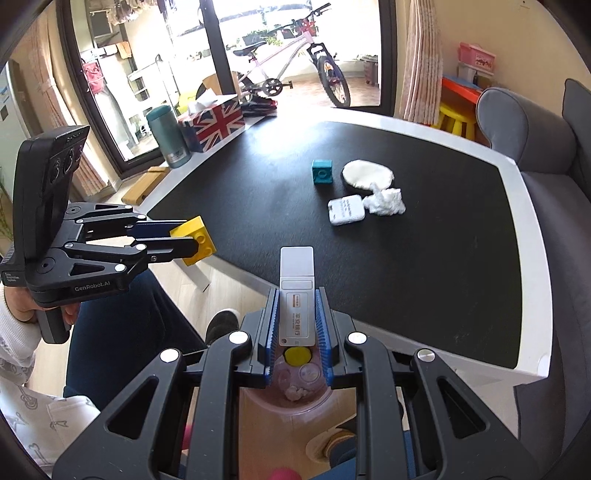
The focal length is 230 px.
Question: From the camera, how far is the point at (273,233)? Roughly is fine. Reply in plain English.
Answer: Looks like 306 millimetres.

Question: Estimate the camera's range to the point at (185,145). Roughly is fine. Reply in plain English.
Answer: Close to 475 millimetres.

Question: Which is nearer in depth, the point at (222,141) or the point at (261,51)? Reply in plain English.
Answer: That would be the point at (222,141).

